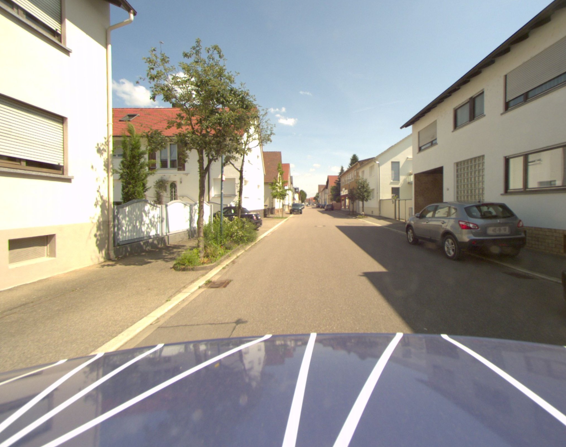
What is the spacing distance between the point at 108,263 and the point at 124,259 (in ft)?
1.92

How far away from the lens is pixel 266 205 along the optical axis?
31.3 meters

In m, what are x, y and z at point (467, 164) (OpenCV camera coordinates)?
(7.94, -2.52, 9.80)

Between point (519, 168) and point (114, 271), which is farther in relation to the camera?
point (519, 168)

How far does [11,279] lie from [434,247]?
10881mm

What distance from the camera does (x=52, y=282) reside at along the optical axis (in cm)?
584

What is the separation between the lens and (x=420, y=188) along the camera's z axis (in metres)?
15.0

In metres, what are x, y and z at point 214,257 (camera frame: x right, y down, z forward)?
(-1.80, 0.91, 7.36)

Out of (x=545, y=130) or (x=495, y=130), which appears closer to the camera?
(x=545, y=130)

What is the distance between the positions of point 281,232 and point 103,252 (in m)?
9.28

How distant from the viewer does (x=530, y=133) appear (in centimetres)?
655

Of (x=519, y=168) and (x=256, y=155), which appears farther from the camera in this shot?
(x=256, y=155)

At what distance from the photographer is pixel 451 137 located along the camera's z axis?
10688mm

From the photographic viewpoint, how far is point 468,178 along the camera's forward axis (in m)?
9.83

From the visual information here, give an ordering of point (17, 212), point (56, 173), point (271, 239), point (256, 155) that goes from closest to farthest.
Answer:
point (17, 212)
point (56, 173)
point (271, 239)
point (256, 155)

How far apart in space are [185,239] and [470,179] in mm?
12018

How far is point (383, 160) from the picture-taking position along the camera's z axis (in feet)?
85.5

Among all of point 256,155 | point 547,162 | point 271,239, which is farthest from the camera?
point 256,155

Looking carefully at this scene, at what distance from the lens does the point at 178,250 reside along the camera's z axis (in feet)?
31.1

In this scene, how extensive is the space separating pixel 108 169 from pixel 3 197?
225 centimetres

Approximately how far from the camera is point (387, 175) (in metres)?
26.1

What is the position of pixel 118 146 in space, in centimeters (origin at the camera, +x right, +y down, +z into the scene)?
(-524, -254, 890)

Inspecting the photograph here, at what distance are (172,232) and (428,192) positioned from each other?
14340 mm
